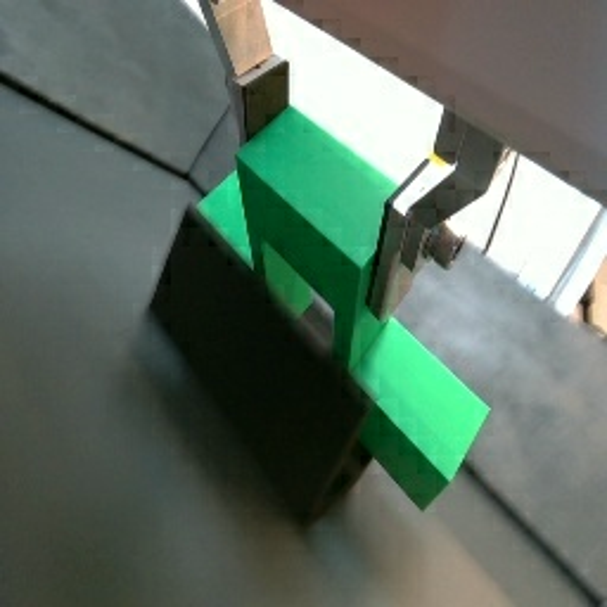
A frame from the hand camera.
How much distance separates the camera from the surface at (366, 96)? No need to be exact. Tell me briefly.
Roughly 78 cm from the viewpoint.
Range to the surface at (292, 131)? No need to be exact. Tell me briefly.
It's 15 cm away.
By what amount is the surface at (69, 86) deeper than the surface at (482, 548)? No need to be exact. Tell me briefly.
By about 15 cm.
